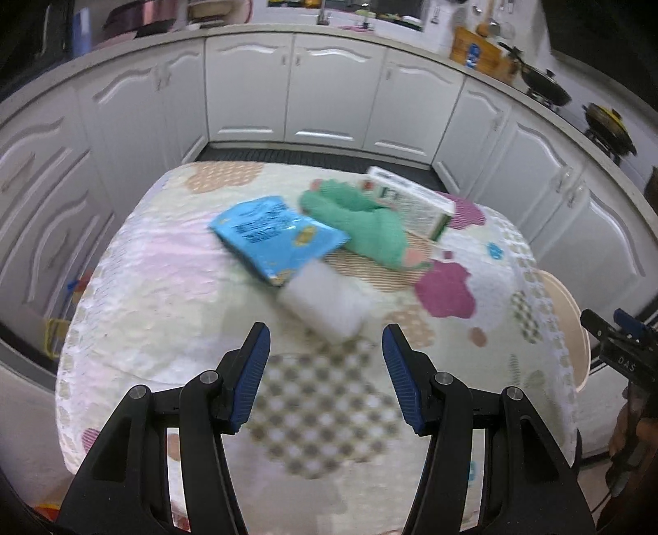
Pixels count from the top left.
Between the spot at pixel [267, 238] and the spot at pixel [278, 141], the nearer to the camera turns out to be the spot at pixel [267, 238].
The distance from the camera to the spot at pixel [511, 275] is 27.5 cm.
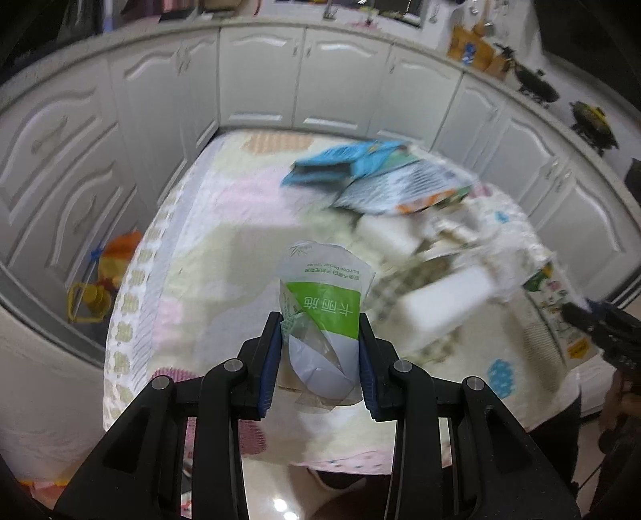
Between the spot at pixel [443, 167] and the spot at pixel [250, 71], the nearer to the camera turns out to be the spot at pixel [443, 167].
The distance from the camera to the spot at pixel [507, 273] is 23.4 cm.
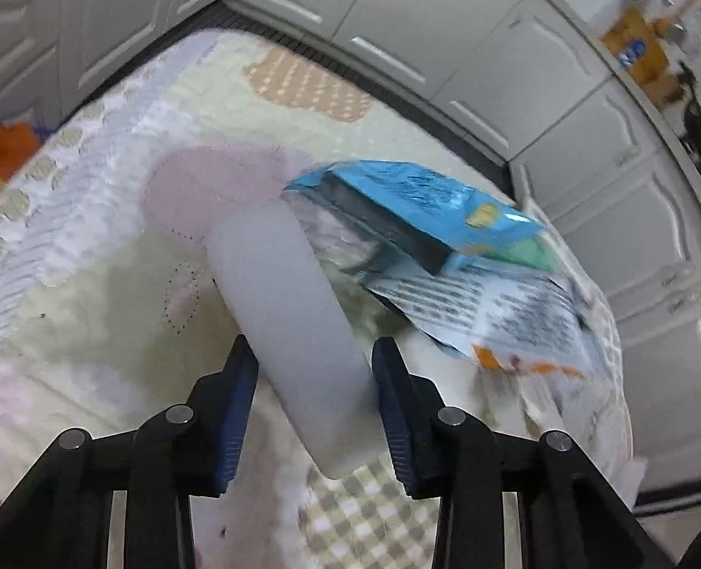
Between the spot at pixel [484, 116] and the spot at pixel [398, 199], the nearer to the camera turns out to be the spot at pixel [398, 199].
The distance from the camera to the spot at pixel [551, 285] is 16.7 cm.
